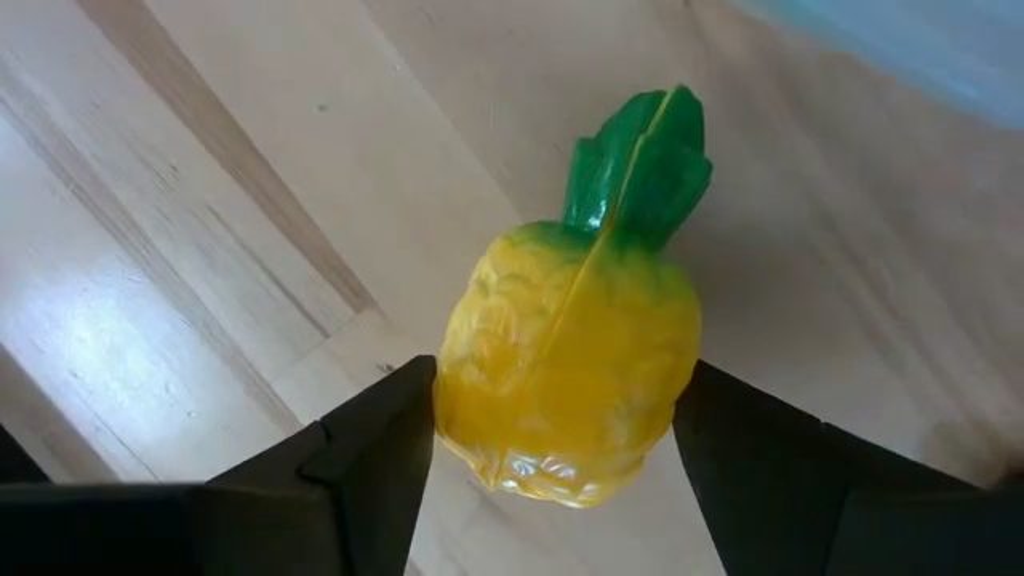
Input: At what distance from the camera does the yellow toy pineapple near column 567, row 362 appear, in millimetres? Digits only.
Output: 82
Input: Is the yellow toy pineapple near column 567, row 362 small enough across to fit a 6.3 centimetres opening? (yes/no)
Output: Yes.
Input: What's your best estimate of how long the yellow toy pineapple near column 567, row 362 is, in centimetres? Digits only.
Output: 7.7
